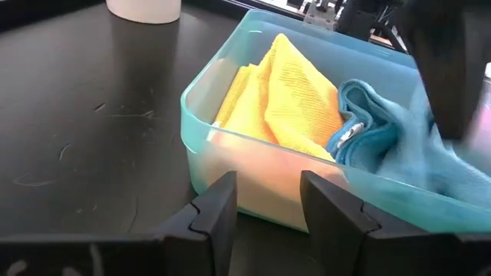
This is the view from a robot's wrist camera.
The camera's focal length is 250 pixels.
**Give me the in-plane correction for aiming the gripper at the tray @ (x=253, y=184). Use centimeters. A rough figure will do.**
Needs 1 cm left and 1 cm down to point at the tray @ (x=253, y=184).

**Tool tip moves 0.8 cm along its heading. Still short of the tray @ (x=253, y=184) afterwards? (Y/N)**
Y

